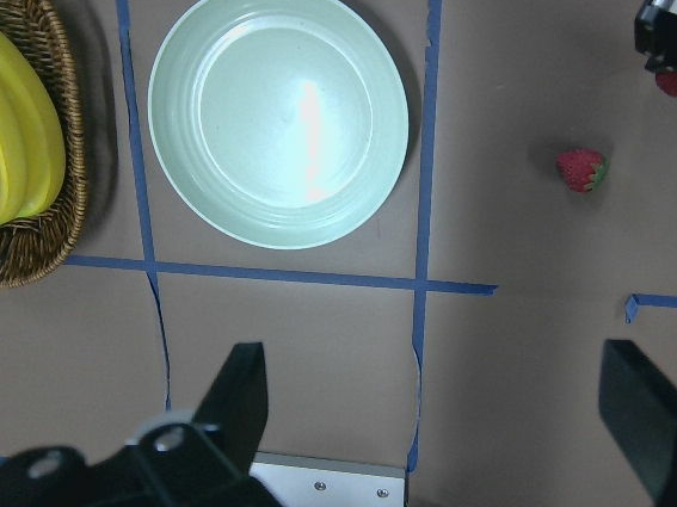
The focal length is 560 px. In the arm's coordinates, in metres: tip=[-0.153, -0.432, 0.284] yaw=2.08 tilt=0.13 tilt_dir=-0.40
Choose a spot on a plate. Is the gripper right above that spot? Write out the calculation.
Plate: pixel (279, 116)
Where the gripper would land: (452, 165)
Offset right in the picture ≈ -0.131 m
Offset up in the picture ≈ 0.039 m
Picture right, in the arm's axes = (cos(yaw), sin(yaw)) = (cos(2.08), sin(2.08)) = (-0.487, 0.873)
Picture up, in the arm's axes = (-sin(yaw), cos(yaw)) = (-0.873, -0.487)
Move = offset right × picture right + offset up × picture up = -0.131 × (-0.487, 0.873) + 0.039 × (-0.873, -0.487) = (0.030, -0.133) m
Target = tip + move = (-0.153, -0.432) + (0.030, -0.133) = (-0.123, -0.565) m
Distance to move = √(0.030² + (-0.133)²) = 0.136 m
Lined up (within 0.02 m)? 0.136 ≥ 0.02, so no
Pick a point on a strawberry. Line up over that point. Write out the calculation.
Strawberry: pixel (582, 167)
Where the gripper would land: (452, 165)
Offset right in the picture ≈ 0.091 m
Offset up in the picture ≈ 0.004 m
Picture right, in the arm's axes = (cos(yaw), sin(yaw)) = (cos(2.08), sin(2.08)) = (-0.487, 0.873)
Picture up, in the arm's axes = (-sin(yaw), cos(yaw)) = (-0.873, -0.487)
Move = offset right × picture right + offset up × picture up = 0.091 × (-0.487, 0.873) + 0.004 × (-0.873, -0.487) = (-0.048, 0.077) m
Target = tip + move = (-0.153, -0.432) + (-0.048, 0.077) = (-0.201, -0.355) m
Distance to move = √((-0.048)² + 0.077²) = 0.091 m
Lined up before moving (within 0.02 m)? 0.091 ≥ 0.02, so no
